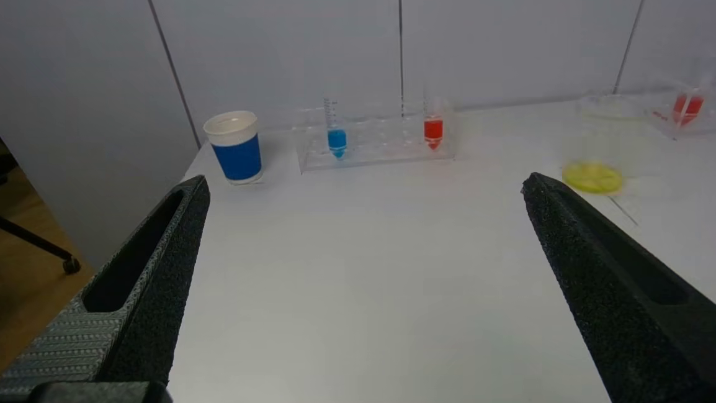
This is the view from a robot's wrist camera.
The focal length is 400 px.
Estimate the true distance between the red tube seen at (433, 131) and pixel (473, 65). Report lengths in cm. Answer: About 20.1 cm apart.
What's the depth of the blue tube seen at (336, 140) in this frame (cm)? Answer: Roughly 62.1 cm from the viewpoint.
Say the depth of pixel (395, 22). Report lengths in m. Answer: 0.667 m from the camera.
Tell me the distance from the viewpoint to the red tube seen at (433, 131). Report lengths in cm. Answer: Depth: 60.5 cm.
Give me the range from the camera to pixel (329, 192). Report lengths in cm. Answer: The camera is 57.4 cm from pixel (329, 192).
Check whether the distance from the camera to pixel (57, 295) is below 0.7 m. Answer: no
